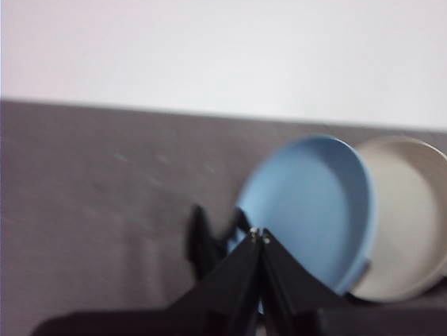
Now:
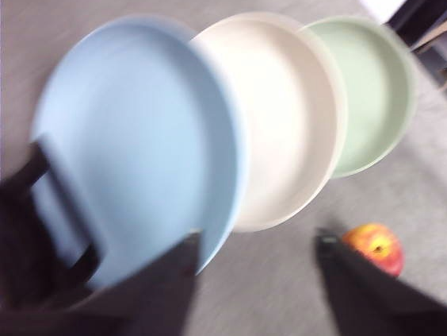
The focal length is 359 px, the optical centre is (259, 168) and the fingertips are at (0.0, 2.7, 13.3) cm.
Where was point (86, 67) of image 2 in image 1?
[274, 168]
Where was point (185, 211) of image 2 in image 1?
[327, 258]
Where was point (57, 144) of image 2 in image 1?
[251, 214]
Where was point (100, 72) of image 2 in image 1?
[282, 171]
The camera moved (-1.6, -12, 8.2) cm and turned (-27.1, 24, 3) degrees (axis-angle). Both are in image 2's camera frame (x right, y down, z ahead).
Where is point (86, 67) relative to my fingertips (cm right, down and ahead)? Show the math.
In image 1: (274, 168)
Lens distortion: small
With the camera's turn undone = (274, 168) rotated by (27.1, -24, -3) degrees = (100, -23)
Disparity in y = -23 − 67 = -90 px
Pixels from centre = -23 − 168 = -191 px
Depth = (focal length × move down − pixels from centre × move ahead) ÷ disparity = (359 × (-12) − (-191) × 8.2) ÷ (-90) = (-4308 − (-1566.2)) ÷ (-90) = -2741.8 ÷ (-90) = 30.5 cm
Right of the camera ≈ -14.5 cm
Down from the camera ≈ -8.4 cm
From the fingertips = (right, down, depth) − fingertips = (-14.5, -8.4, 30.5) − (0.0, 2.7, 13.3) = (-14.5, -11.1, 17.2) cm
If I closed now, would that point be between the fingertips? no
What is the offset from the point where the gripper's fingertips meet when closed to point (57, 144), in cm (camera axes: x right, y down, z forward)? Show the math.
In image 1: (251, 214)
Lens distortion: small
With the camera's turn undone = (251, 214) rotated by (27.1, -24, -3) degrees = (79, 36)
Disparity in y = 36 − 144 = -108 px
Pixels from centre = 36 − 168 = -132 px
Depth = (focal length × move down − pixels from centre × move ahead) ÷ disparity = (359 × (-12) − (-132) × 8.2) ÷ (-108) = (-4308 − (-1082.4)) ÷ (-108) = -3225.6 ÷ (-108) = 29.9 cm
Right of the camera = (x − centre x) × depth ÷ focal length = (57 − 259) × 29.9 ÷ 359 = -16.8 cm
Down from the camera = (y − centre y) × depth ÷ focal length = (144 − 168) × 29.9 ÷ 359 = -2.0 cm
From the fingertips = (right, down, depth) − fingertips = (-16.8, -2.0, 29.9) − (0.0, 2.7, 13.3) = (-16.8, -4.7, 16.6) cm
If I closed now, would that point be between the fingertips? no
